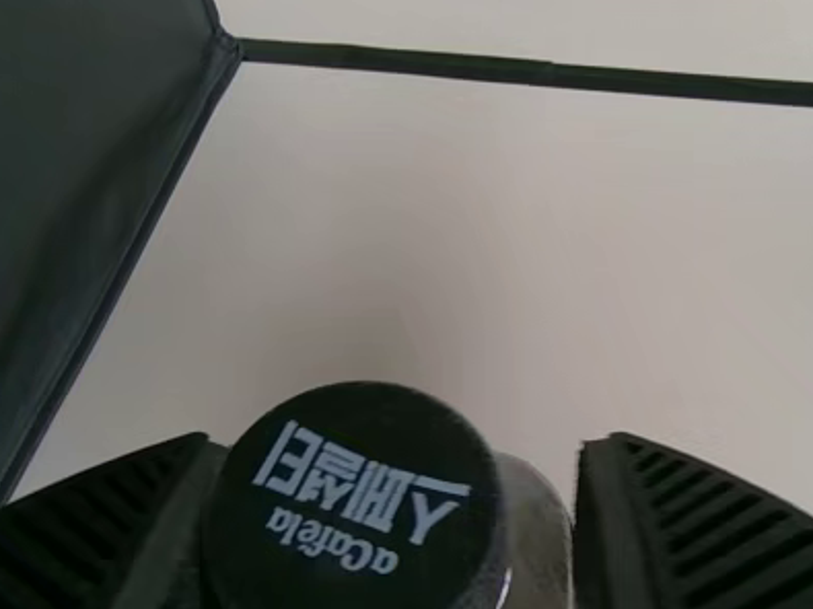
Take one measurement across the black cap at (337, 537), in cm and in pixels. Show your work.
Physical size ≈ 3.8 cm
Edges: (204, 542), (500, 531)
Size in the image = √((500 - 204)² + (542 - 531)²) = 296 px
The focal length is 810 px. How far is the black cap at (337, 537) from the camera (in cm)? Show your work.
Distance from the camera = focal length × physical size / size in the image = 810 × 3.8 / 296 = 10.4 cm
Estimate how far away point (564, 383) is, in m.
0.294
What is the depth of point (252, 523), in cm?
10.2
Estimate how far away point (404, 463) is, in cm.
10.5
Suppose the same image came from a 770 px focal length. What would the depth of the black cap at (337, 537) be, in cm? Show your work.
Distance from the camera = focal length × physical size / size in the image = 770 × 3.8 / 296 = 9.9 cm
